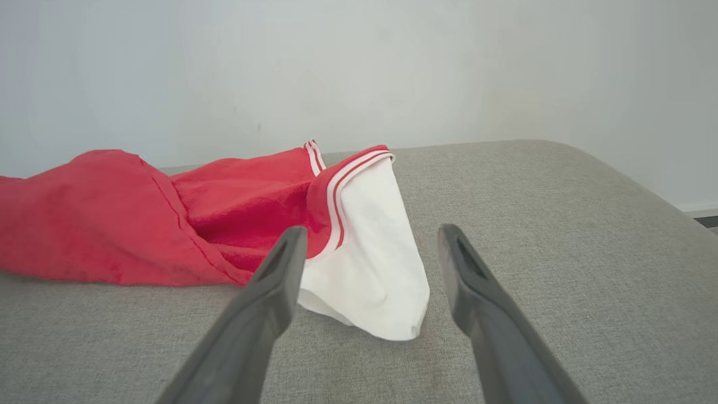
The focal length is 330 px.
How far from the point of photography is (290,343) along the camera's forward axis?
19.6 cm

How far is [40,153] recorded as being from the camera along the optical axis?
0.618 m

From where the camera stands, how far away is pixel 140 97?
58.1 centimetres

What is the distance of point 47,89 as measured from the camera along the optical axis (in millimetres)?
571

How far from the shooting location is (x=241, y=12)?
529mm

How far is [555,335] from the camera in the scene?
0.182 metres

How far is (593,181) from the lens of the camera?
34.8cm

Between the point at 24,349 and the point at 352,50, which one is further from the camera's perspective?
the point at 352,50

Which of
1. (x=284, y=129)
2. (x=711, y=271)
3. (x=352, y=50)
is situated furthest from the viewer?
(x=284, y=129)

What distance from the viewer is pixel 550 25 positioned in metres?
0.535

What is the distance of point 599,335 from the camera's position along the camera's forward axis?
180 mm

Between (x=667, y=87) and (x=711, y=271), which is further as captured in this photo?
(x=667, y=87)

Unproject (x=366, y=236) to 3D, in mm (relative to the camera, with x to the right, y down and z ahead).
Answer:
(4, 21, 205)

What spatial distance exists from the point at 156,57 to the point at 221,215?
0.438 m

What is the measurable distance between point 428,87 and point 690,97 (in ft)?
1.698

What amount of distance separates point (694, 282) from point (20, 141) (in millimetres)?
946

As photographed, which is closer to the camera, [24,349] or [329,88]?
[24,349]

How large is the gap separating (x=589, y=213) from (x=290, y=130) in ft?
1.592

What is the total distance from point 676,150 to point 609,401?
29.44 inches

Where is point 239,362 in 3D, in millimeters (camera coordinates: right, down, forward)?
(-25, 33, 67)

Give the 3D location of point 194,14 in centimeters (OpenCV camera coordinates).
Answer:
(-24.7, -28.2, 52.9)

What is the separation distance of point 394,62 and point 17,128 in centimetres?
66.5

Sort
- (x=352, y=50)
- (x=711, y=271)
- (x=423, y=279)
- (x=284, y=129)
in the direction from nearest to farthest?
(x=423, y=279)
(x=711, y=271)
(x=352, y=50)
(x=284, y=129)
